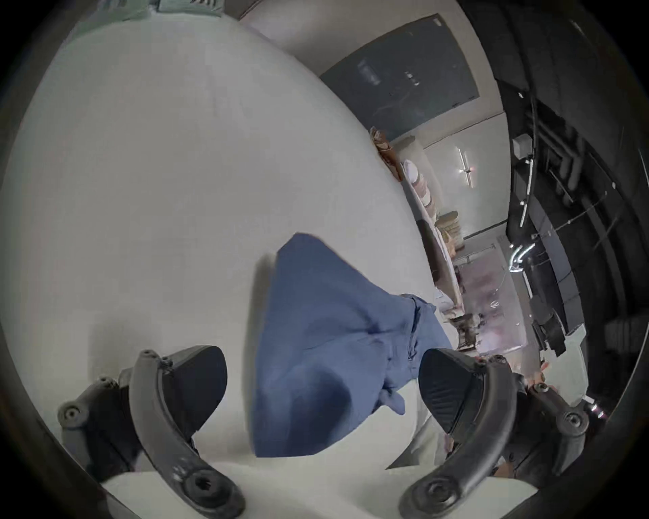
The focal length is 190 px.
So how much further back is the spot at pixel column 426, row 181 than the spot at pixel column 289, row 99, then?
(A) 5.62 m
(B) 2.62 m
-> (B)
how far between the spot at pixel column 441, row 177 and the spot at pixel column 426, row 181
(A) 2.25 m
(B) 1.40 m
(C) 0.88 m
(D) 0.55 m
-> (D)
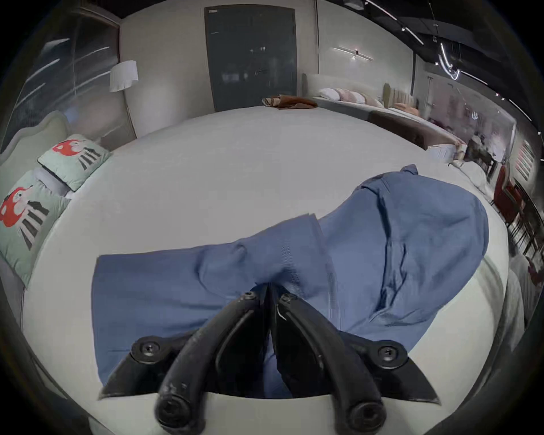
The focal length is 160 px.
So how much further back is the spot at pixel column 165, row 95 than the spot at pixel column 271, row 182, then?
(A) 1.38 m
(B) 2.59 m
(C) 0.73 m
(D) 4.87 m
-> (A)
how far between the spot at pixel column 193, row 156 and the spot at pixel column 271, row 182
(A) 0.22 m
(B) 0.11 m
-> (A)
